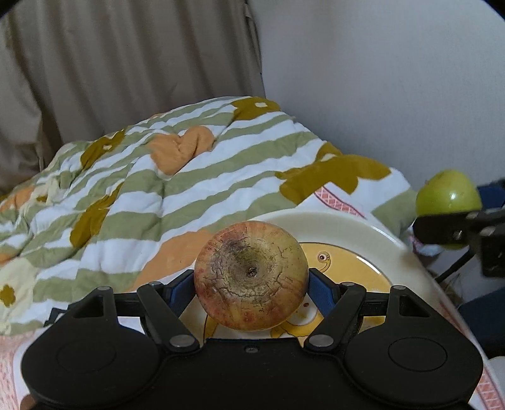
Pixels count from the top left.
<question>In a left-right flipped copy of this picture, which side would the reddish-yellow russeted apple @ (251, 271) be on relative to the green apple @ (449, 192), left or right?
A: left
B: right</question>
<answer>B</answer>
<question>To grab the reddish-yellow russeted apple @ (251, 271) from the side while staying clear of the green apple @ (449, 192), approach from its right or left side, camera's view?
A: right
B: left</question>
<answer>B</answer>
